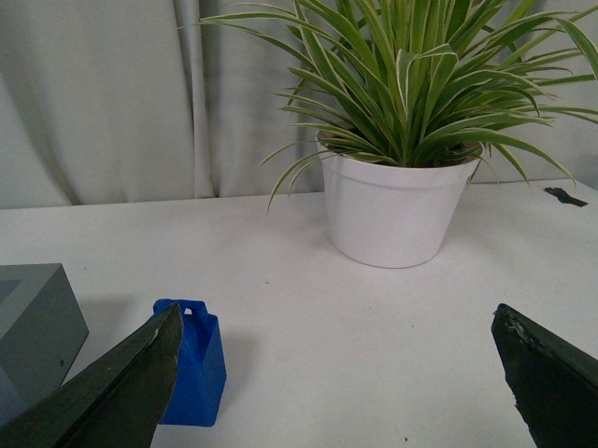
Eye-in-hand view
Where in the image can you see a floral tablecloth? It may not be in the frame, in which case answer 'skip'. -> skip
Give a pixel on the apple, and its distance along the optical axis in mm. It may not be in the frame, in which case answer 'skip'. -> skip
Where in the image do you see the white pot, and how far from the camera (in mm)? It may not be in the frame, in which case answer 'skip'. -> (392, 208), 379 millimetres
